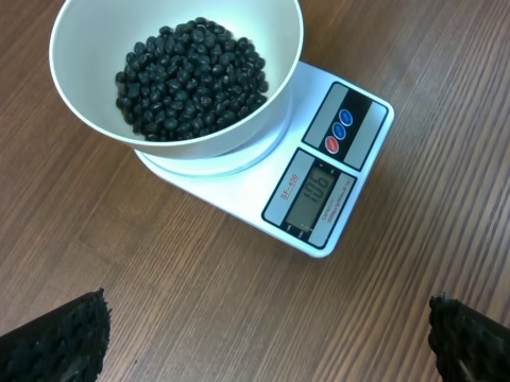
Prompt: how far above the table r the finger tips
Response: 18.6 cm.

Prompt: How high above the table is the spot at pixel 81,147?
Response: 0.0 cm.

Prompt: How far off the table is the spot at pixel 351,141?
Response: 1.9 cm.

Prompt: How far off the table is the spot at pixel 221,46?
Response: 5.3 cm.

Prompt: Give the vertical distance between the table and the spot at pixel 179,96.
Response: 6.0 cm.

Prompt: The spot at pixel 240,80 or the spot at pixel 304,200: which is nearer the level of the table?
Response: The spot at pixel 304,200.

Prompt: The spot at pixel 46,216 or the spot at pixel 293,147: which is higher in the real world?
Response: The spot at pixel 293,147.

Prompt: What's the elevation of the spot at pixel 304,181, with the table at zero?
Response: 2.1 cm.

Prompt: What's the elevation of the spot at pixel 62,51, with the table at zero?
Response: 9.8 cm.

